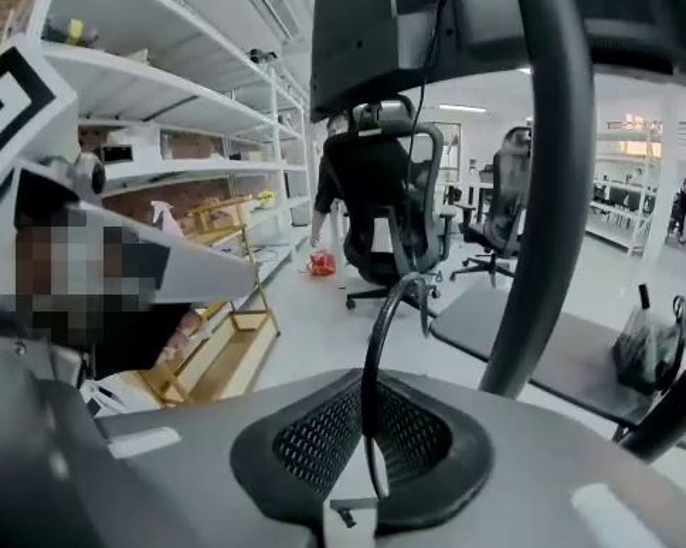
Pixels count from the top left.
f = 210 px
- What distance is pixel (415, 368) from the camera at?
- 1116 millimetres.
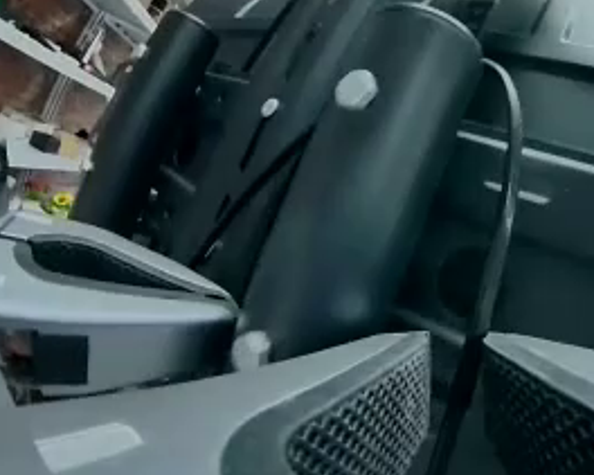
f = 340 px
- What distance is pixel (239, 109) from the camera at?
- 225 millimetres.
